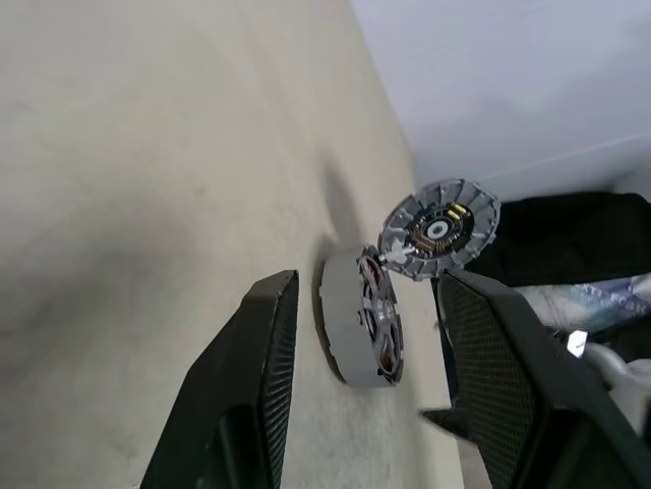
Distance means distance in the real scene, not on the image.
Q: Let me check the distance from pixel (217,76) to pixel (636,365). No need to be exact. Spell it out.
A: Twenty-nine centimetres.
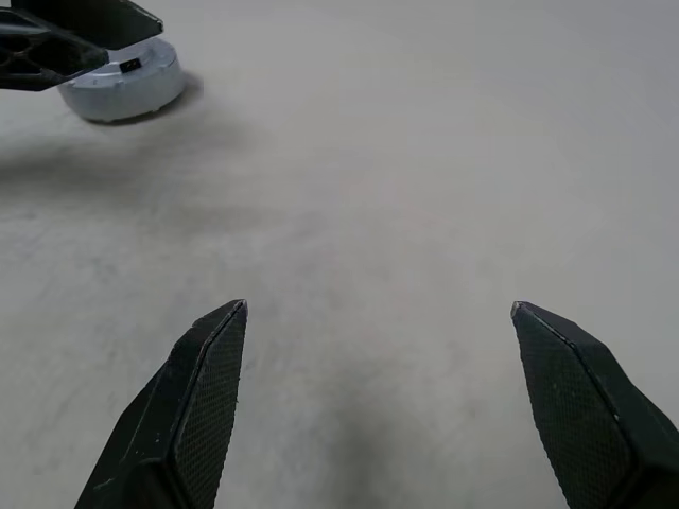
Q: Let me check the distance from pixel (98,105) to pixel (157,480). No need to be exact. Spell it out.
A: Twenty-five centimetres.
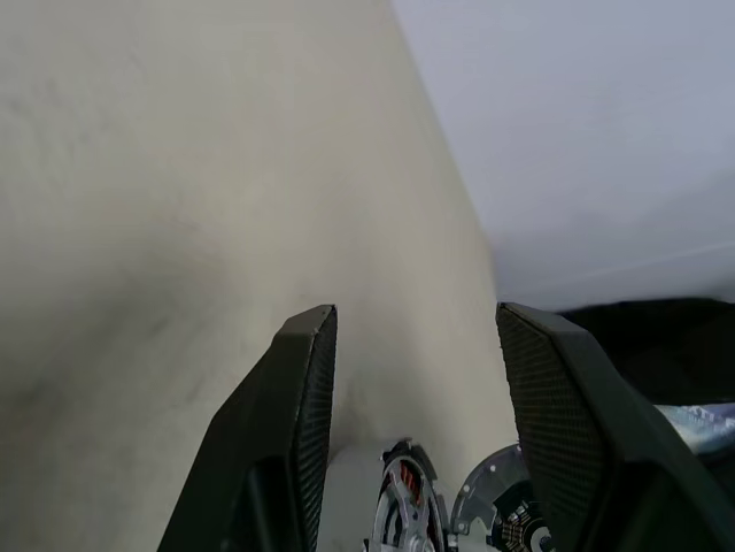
Q: Let me check the distance from pixel (428,92) to pixel (176,284). No need to be exact. Spell it out.
A: Sixty-three centimetres.
